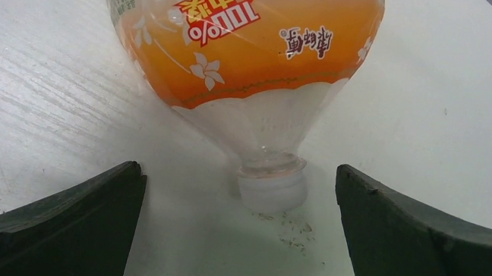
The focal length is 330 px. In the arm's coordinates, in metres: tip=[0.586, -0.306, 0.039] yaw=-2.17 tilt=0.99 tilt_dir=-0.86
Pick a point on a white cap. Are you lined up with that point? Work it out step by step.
White cap: pixel (273, 194)
Where the gripper would land if it went straight down: (237, 169)
Error right in the picture ~ 0.010 m
Error up in the picture ~ -0.009 m
Picture right, in the arm's axes = (cos(yaw), sin(yaw)) = (cos(-2.17), sin(-2.17)) = (-0.564, -0.826)
Picture up, in the arm's axes = (-sin(yaw), cos(yaw)) = (0.826, -0.564)
Move = error right * picture right + error up * picture up = 0.010 * (-0.564, -0.826) + (-0.009) * (0.826, -0.564) = (-0.013, -0.003) m
New position = tip + move = (0.586, -0.306) + (-0.013, -0.003) = (0.573, -0.309) m
Length of the move = sqrt((-0.013)**2 + (-0.003)**2) = 0.013 m
Lined up (within 0.02 m)? 0.013 < 0.02, so yes
